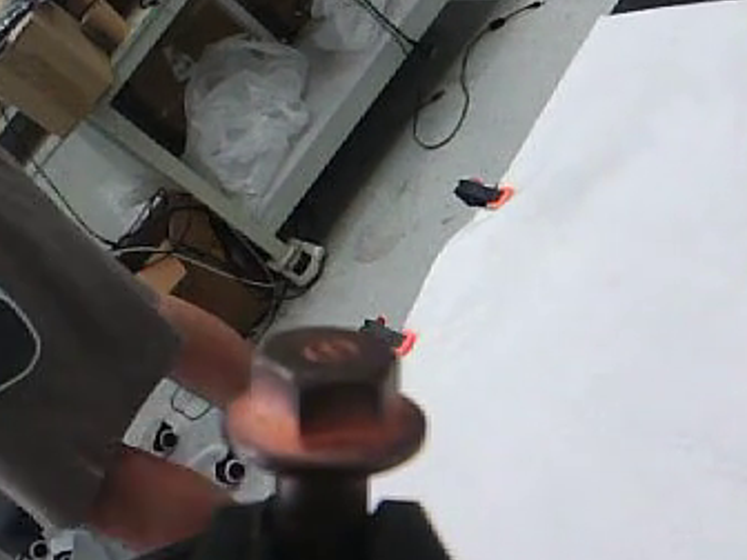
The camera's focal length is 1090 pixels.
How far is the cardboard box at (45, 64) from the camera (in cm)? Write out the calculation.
Real size ≈ 21.1 cm
Edge pixels: (10, 38), (97, 104)
Size in the image = √((97 - 10)² + (104 - 38)²) = 109 px
Depth = focal length × real size / size in the image = 1090 × 21.1 / 109 = 211.0 cm
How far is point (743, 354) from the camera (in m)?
0.545
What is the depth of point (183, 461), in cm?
248.3
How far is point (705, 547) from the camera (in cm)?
49.7
